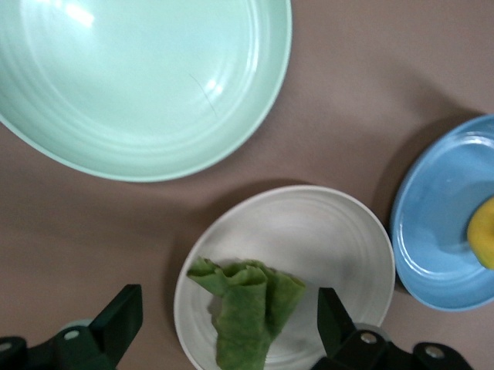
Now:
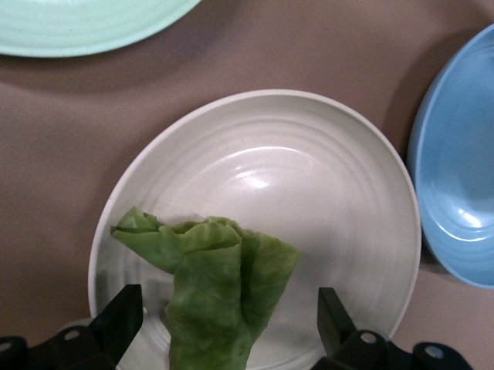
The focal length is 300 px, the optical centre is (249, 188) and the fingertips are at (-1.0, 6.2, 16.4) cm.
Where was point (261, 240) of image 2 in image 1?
[280, 277]
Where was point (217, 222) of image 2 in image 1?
[251, 266]
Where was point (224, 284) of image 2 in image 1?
[254, 307]
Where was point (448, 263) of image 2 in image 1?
[414, 293]
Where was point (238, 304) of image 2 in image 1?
[262, 319]
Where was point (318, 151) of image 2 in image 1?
[323, 214]
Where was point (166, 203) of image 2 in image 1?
[218, 251]
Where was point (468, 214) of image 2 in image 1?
[437, 255]
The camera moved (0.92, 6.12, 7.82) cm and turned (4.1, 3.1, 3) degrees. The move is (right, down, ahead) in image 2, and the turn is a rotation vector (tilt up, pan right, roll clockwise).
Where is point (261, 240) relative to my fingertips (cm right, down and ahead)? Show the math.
In image 1: (280, 277)
Lens distortion: small
Corrected for the turn = (280, 277) rotated by (-4.1, -3.1, -3) degrees = (269, 299)
Shift in y = 299 - 240 = 59 px
Pixels from centre = 299 - 188 = 111 px
Depth = (focal length * move down - pixels from centre * move ahead) / shift = (300 * 6.12 - 111 * 7.82) / 59 = (1836 - 868.02) / 59 = 967.98 / 59 = 16.4 cm
Right of the camera = (x - centre x) * depth / focal length = (261 - 249) * 16.4 / 300 = 0.7 cm
Down from the camera = (y - centre y) * depth / focal length = (240 - 188) * 16.4 / 300 = 2.8 cm
Offset = (right, down, depth) - fingertips = (0.7, 2.8, 16.4) - (-1.0, 6.2, 16.4) = (1.7, -3.4, 0.0) cm
If I closed now, would that point be between the fingertips? no
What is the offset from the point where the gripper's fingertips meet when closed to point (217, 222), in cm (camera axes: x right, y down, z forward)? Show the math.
In image 1: (251, 266)
Lens distortion: small
Corrected for the turn = (251, 266) rotated by (-4.1, -3.1, -3) degrees = (239, 290)
Shift in y = 290 - 222 = 68 px
Pixels from centre = 290 - 188 = 102 px
Depth = (focal length * move down - pixels from centre * move ahead) / shift = (300 * 6.12 - 102 * 7.82) / 68 = (1836 - 797.64) / 68 = 1038.36 / 68 = 15.3 cm
Right of the camera = (x - centre x) * depth / focal length = (217 - 249) * 15.3 / 300 = -1.6 cm
Down from the camera = (y - centre y) * depth / focal length = (222 - 188) * 15.3 / 300 = 1.7 cm
Offset = (right, down, depth) - fingertips = (-1.6, 1.7, 15.3) - (-1.0, 6.2, 16.4) = (-0.6, -4.5, -1.1) cm
If I closed now, would that point be between the fingertips? no
